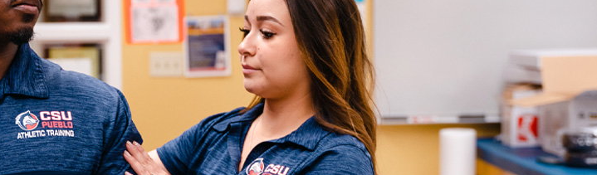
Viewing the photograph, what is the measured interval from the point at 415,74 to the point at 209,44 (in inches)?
37.8

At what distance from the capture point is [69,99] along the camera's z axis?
3.51 ft

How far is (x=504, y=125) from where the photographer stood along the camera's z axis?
339 centimetres

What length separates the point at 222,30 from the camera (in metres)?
3.34

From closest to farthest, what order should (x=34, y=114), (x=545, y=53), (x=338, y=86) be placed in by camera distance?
(x=34, y=114), (x=338, y=86), (x=545, y=53)

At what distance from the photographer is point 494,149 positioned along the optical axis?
3.29 m

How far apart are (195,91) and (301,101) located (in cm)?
197

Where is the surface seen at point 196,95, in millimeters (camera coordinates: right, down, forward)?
(-470, 38, 3361)

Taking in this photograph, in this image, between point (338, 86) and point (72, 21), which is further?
point (72, 21)

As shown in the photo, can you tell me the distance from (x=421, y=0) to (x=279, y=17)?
218 centimetres

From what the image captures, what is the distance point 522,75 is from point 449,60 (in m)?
0.33

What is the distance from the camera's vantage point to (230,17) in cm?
335

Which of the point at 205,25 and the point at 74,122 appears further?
the point at 205,25

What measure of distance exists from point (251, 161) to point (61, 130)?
1.49ft

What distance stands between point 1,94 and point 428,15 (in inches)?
105

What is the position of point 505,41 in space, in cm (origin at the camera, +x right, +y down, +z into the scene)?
(95, -21, 352)

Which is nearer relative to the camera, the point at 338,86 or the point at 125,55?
the point at 338,86

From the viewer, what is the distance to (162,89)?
333 centimetres

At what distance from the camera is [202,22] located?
332 cm

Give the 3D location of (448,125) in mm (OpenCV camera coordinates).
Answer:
(700, 180, 3560)

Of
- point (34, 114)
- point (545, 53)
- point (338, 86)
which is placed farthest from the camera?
point (545, 53)

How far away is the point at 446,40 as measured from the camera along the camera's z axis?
348 centimetres

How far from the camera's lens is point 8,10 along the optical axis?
0.98 metres
